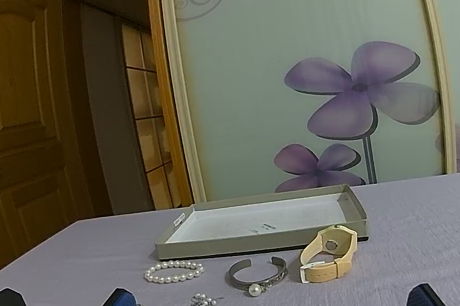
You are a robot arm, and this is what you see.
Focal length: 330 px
I want to know how far the beige watch is from the camera.
(1) 9 in (2) 3 in (3) 15 in (4) 5 in
=> (3) 15 in
The beige watch: how wide?
(1) 5 in (2) 2 in
=> (2) 2 in
